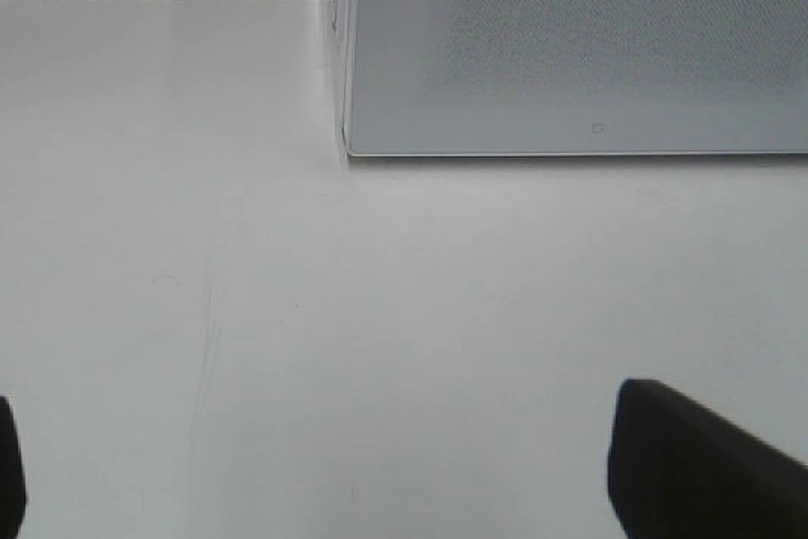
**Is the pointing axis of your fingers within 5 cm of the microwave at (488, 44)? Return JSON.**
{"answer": false}

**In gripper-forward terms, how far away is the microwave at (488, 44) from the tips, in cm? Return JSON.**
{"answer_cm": 38.8}

